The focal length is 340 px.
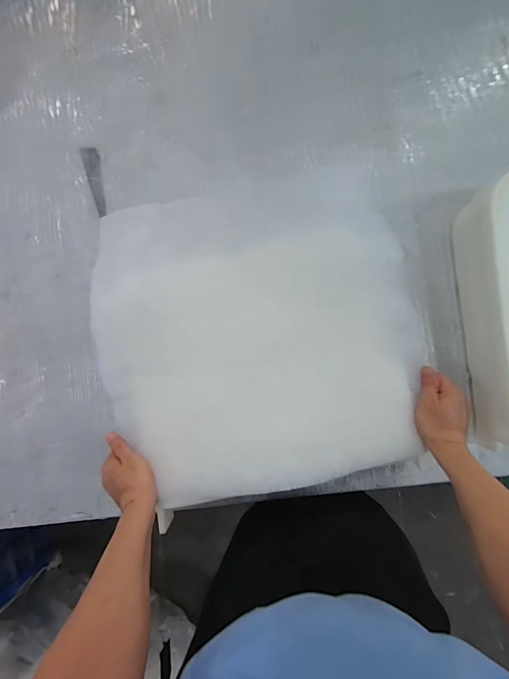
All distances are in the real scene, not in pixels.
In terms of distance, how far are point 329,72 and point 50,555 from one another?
5.513ft

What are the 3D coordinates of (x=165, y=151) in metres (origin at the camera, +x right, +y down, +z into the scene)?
(-0.168, -0.354, 0.642)

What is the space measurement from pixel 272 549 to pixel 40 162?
33.71 inches

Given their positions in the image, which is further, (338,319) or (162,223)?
(162,223)

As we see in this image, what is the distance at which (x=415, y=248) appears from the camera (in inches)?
24.04

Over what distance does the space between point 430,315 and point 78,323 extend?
25.86 inches

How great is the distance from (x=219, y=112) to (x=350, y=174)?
27.1 cm

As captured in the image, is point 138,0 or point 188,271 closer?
point 188,271

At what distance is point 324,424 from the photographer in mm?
530

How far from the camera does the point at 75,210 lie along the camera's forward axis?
0.64 m

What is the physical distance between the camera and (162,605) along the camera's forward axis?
1.16m

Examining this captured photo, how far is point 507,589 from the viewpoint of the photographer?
1.136 feet

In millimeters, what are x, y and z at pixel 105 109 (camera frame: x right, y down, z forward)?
(-277, -427, 637)

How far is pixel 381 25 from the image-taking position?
635 mm

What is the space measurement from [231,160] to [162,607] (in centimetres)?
139.5

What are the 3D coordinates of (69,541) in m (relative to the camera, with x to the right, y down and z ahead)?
(-0.714, 0.783, 1.294)

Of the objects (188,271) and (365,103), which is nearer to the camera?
(188,271)

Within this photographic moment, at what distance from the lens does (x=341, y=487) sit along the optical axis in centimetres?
61.3

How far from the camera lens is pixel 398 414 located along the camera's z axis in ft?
1.78

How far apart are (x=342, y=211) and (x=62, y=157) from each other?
0.53 metres

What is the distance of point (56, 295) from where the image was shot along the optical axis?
0.65 metres
